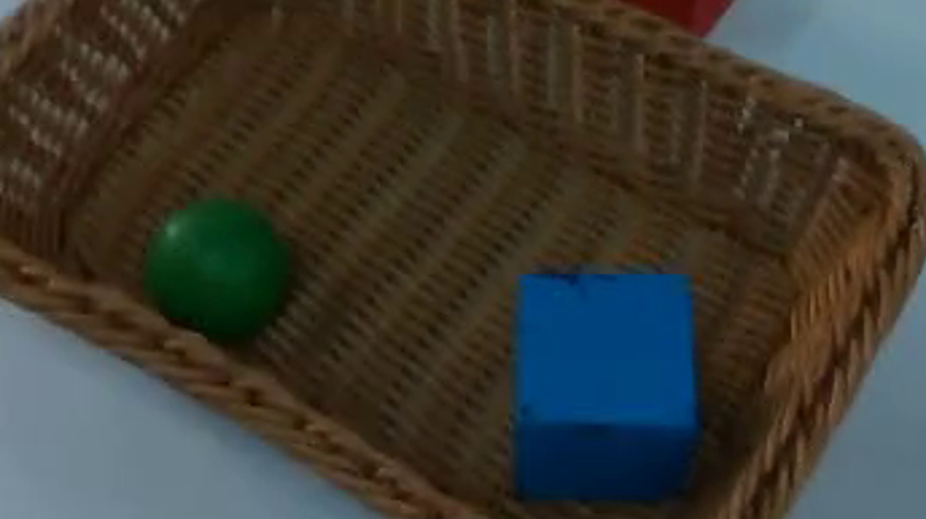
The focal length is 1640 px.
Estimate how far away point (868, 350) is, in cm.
46.3
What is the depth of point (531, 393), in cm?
45.4
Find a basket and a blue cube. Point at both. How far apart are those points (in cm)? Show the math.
Basket: pixel (30, 272), depth ≈ 48.8 cm
Blue cube: pixel (607, 383), depth ≈ 45.7 cm
Offset in the image plane ≈ 17.1 cm
Depth offset = 48.8 - 45.7 = 3.1 cm
Total distance = sqrt(offset in the image plane^2 + depth offset^2) = sqrt(17.1^2 + 3.1^2) = 17.4 cm
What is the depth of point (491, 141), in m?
0.576
